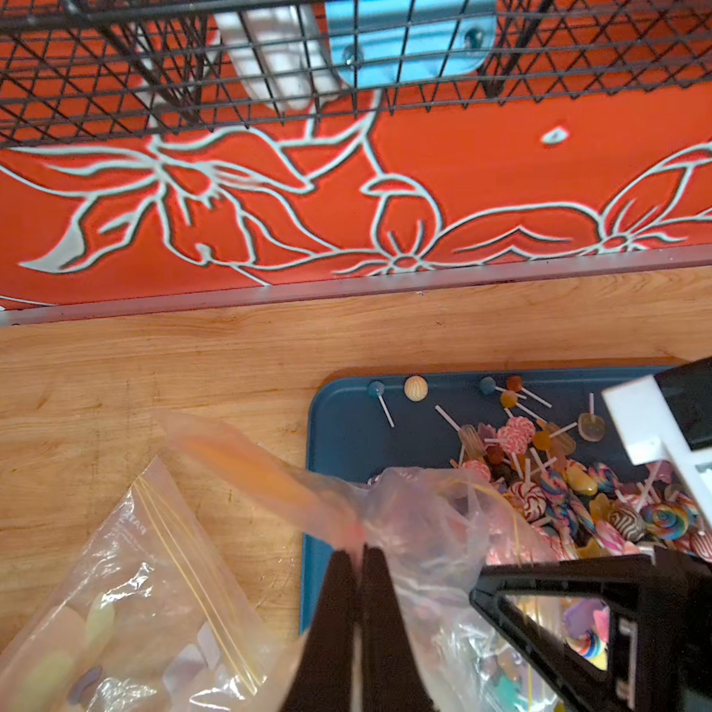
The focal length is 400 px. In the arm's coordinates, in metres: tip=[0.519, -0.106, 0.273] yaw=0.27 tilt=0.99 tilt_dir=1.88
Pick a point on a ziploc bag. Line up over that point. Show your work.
Ziploc bag: pixel (144, 636)
Spot straight below the gripper: (367, 584)
Gap right in the image ~ -0.170 m
Gap up in the image ~ -0.032 m
Image right, in the arm's axes = (cos(yaw), sin(yaw)) = (cos(0.27), sin(0.27)) = (0.964, 0.267)
Image up, in the arm's axes = (-sin(yaw), cos(yaw)) = (-0.267, 0.964)
Move = gap right * image right + gap up * image up = -0.170 * (0.964, 0.267) + (-0.032) * (-0.267, 0.964) = (-0.155, -0.076) m
Goal = tip + move = (0.519, -0.106) + (-0.155, -0.076) = (0.364, -0.182) m
Distance to move = sqrt((-0.155)**2 + (-0.076)**2) = 0.173 m
Lined up before the move (within 0.02 m)? 0.173 >= 0.02, so no
